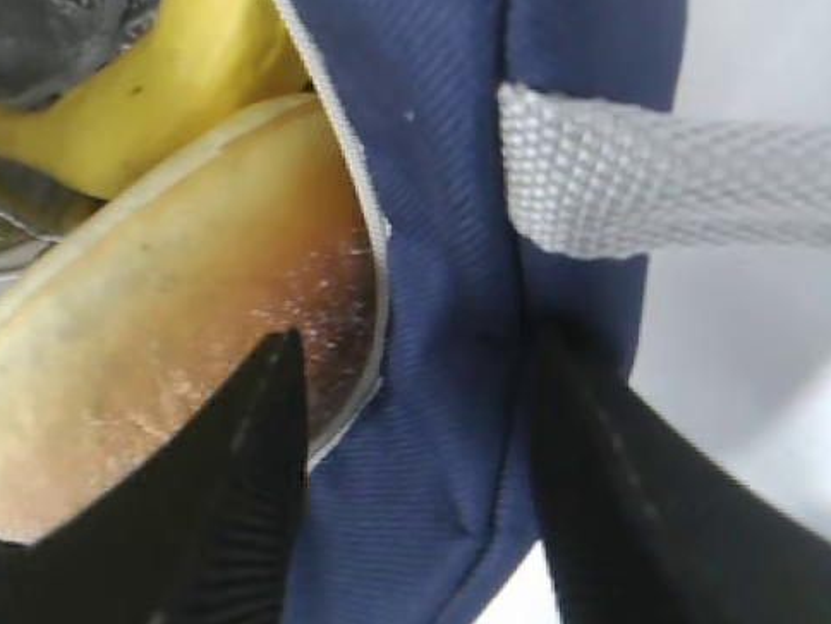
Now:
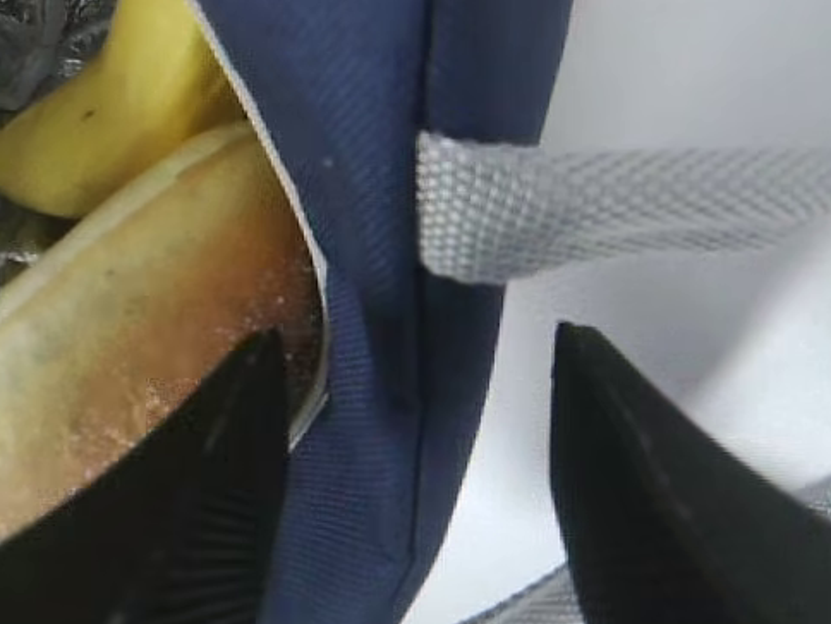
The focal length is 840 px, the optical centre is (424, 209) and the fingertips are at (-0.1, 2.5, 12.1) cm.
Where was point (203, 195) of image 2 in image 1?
[248, 168]
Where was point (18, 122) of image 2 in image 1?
[65, 102]
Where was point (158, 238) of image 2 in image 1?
[198, 211]
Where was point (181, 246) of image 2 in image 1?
[221, 221]
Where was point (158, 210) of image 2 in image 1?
[199, 182]
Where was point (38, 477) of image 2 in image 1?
[56, 463]
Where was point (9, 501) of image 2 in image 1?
[25, 488]
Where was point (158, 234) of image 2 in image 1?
[198, 208]
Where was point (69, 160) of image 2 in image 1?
[115, 138]
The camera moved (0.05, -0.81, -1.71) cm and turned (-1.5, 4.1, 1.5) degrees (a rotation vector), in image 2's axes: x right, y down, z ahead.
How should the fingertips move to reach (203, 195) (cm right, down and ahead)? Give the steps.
Same point in image 1: (248, 168)
Lens distortion: small
Corrected for the turn = (248, 168) rotated by (1.5, -4.1, -1.5) degrees = (183, 150)
Parallax in y = 150 - 195 = -45 px
Pixels from centre = 150 - 209 = -59 px
Depth = (focal length × move down - pixels from centre × move ahead) / parallax = (840 × (-0.81) - (-59) × (-1.71)) / (-45) = (-680.4 - 100.89) / (-45) = -781.29 / (-45) = 17.4 cm
Right of the camera = (x - centre x) × depth / focal length = (203 - 424) × 17.4 / 840 = -4.6 cm
Down from the camera = (y - centre y) × depth / focal length = (195 - 209) × 17.4 / 840 = -0.3 cm
Offset = (right, down, depth) - fingertips = (-4.6, -0.3, 17.4) - (-0.1, 2.5, 12.1) = (-4.5, -2.8, 5.3) cm
If I closed now, would that point be between the fingertips? no
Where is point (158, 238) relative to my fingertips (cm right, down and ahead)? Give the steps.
Same point in image 1: (198, 211)
Lens distortion: small
Corrected for the turn = (198, 211) rotated by (1.5, -4.1, -1.5) degrees = (132, 196)
Parallax in y = 196 - 238 = -42 px
Pixels from centre = 196 - 209 = -13 px
Depth = (focal length × move down - pixels from centre × move ahead) / parallax = (840 × (-0.81) - (-13) × (-1.71)) / (-42) = (-680.4 - 22.23) / (-42) = -702.63 / (-42) = 16.7 cm
Right of the camera = (x - centre x) × depth / focal length = (158 - 424) × 16.7 / 840 = -5.3 cm
Down from the camera = (y - centre y) × depth / focal length = (238 - 209) × 16.7 / 840 = 0.6 cm
Offset = (right, down, depth) - fingertips = (-5.3, 0.6, 16.7) - (-0.1, 2.5, 12.1) = (-5.2, -1.9, 4.6) cm
If I closed now, would that point be between the fingertips? no
